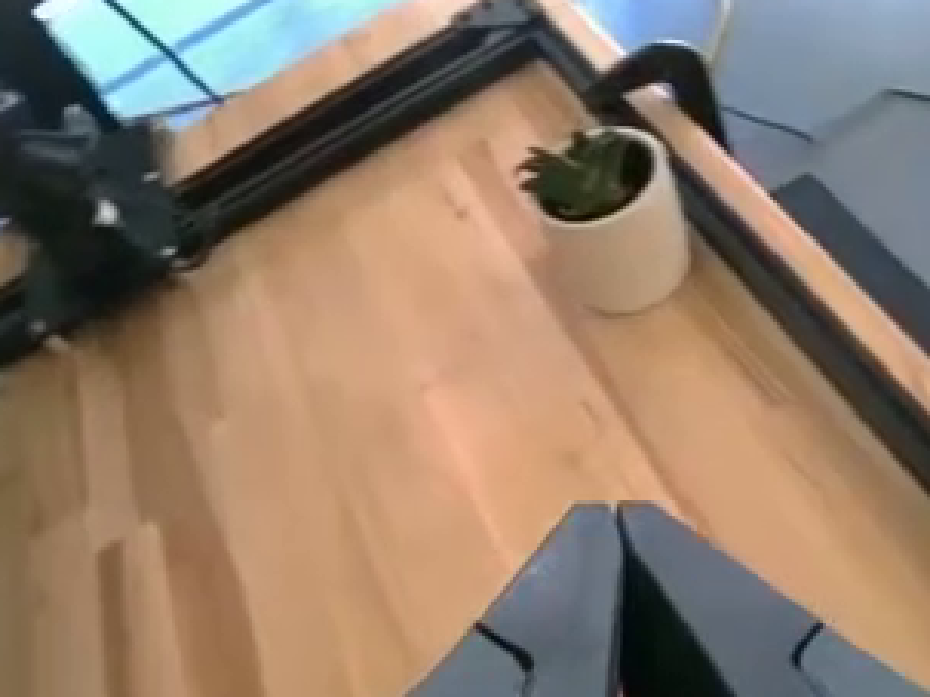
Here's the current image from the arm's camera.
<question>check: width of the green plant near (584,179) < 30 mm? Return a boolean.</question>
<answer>False</answer>
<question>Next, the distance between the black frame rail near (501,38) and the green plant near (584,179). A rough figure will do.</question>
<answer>The black frame rail near (501,38) and the green plant near (584,179) sit about 271 mm from each other.</answer>
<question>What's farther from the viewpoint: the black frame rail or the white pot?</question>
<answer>Comparing the white pot and the black frame rail, the more distant object is the black frame rail.</answer>
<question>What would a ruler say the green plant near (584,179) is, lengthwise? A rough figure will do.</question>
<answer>The maximum extent of the green plant near (584,179) is roughly 66 mm.</answer>
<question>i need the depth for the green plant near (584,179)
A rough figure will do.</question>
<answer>The green plant near (584,179) sits 527 mm from the camera.</answer>
